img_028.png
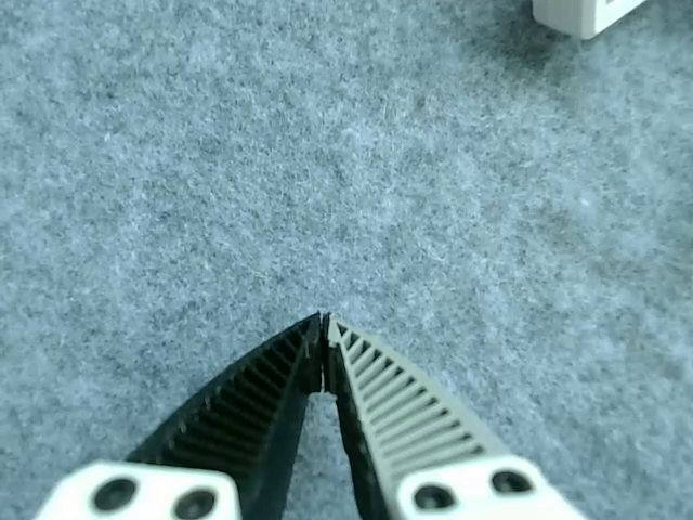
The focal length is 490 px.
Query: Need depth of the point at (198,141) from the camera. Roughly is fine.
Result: 13 cm.
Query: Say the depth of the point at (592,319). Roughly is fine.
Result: 13 cm.
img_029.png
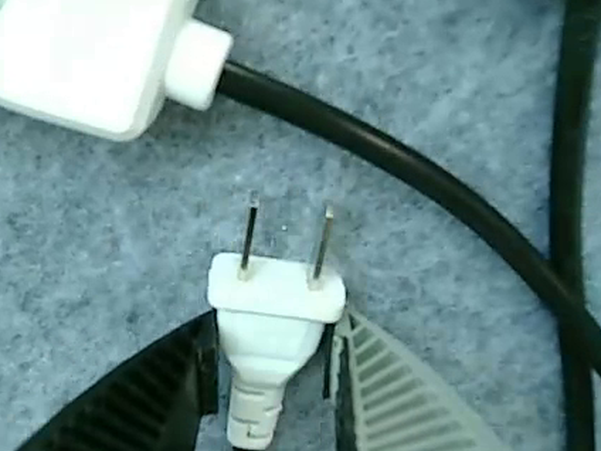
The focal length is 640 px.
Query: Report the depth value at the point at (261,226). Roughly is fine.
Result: 12 cm.
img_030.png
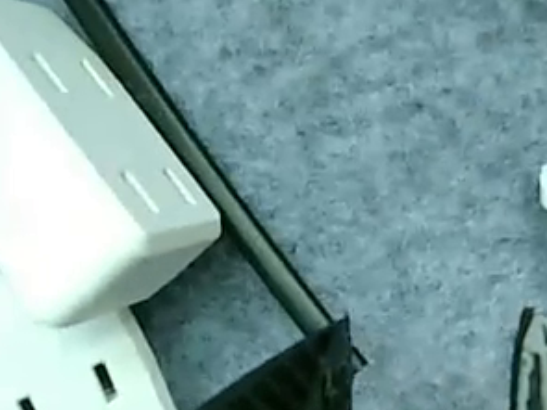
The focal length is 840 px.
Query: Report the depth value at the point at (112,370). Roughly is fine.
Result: 14 cm.
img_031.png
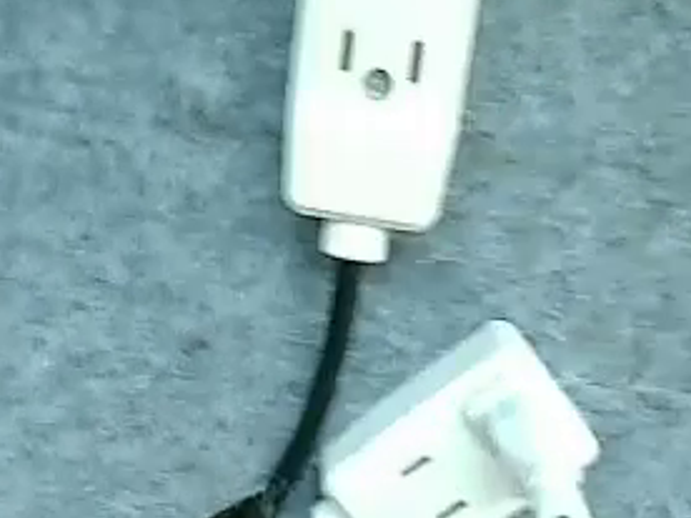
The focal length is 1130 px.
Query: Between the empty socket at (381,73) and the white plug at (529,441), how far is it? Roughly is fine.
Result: 7 cm.
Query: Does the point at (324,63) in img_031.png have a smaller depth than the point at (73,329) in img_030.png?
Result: No.
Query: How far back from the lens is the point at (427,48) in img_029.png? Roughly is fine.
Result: 11 cm.
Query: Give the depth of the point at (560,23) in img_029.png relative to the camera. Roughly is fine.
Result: 11 cm.
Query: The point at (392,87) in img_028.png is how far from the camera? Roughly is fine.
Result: 13 cm.
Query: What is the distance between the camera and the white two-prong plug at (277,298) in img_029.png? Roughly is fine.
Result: 11 cm.
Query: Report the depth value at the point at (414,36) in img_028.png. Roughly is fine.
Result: 13 cm.
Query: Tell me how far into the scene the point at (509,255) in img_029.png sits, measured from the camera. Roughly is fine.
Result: 12 cm.
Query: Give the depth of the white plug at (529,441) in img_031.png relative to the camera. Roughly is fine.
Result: 20 cm.
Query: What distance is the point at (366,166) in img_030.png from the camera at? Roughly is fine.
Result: 14 cm.
